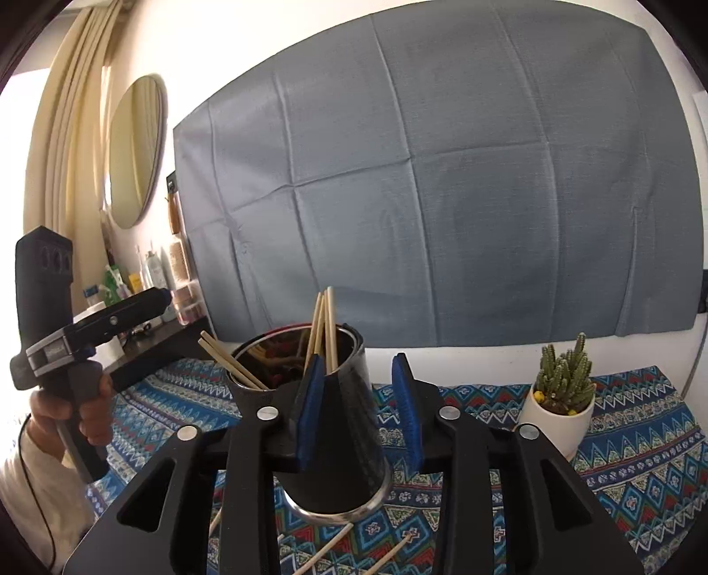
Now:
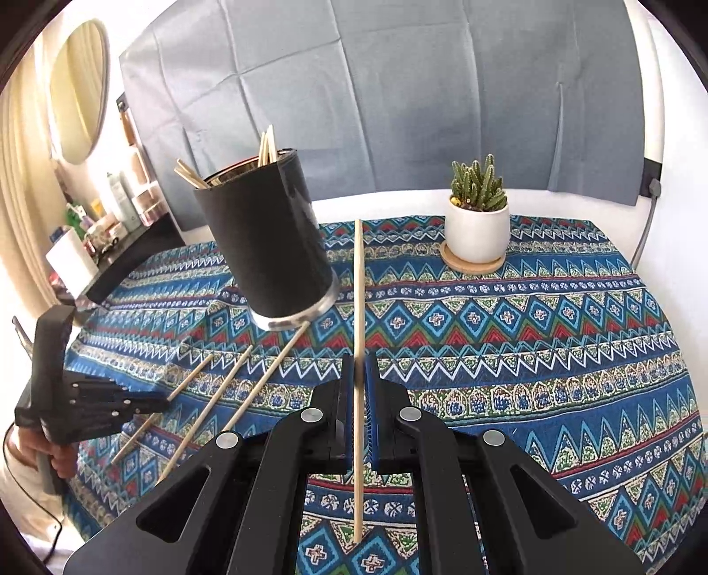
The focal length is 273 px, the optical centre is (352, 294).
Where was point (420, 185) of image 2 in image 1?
[486, 341]
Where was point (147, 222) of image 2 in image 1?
[183, 321]
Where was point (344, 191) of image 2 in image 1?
[401, 342]
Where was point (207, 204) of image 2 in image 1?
[240, 402]
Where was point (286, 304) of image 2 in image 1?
[329, 507]
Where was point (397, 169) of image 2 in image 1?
[463, 323]
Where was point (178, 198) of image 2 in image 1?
[218, 306]
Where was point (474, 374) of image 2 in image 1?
out of view
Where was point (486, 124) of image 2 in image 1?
[563, 270]
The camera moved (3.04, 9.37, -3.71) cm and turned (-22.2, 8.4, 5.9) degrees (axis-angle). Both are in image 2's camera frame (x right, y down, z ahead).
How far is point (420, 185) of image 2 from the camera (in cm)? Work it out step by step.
Same point in image 1: (486, 341)
Lens distortion: too large to triangulate
Estimated depth ~ 46.1 cm
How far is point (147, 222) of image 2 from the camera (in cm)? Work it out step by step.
Same point in image 1: (183, 321)
Lens distortion: too large to triangulate
Estimated depth ~ 59.0 cm
